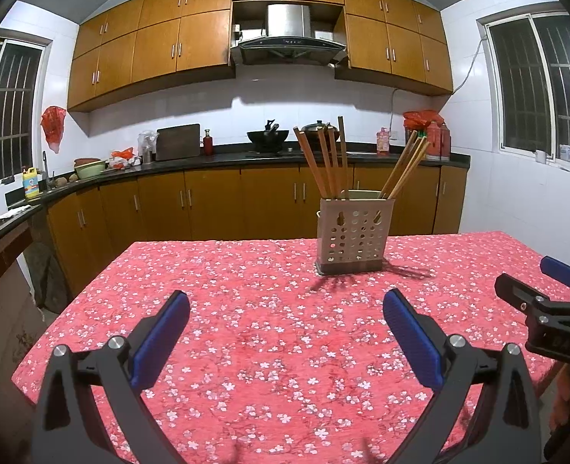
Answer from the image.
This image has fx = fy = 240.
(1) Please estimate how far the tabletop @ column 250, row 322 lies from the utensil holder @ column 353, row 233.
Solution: 0.8 feet.
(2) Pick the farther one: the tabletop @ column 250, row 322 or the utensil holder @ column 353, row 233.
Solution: The utensil holder.
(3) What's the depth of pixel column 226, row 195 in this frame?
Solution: 4.9 feet.
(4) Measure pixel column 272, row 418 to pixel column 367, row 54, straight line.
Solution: 6.9 feet.
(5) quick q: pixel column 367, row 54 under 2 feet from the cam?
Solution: No.
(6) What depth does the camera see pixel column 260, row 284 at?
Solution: 1.3 feet.
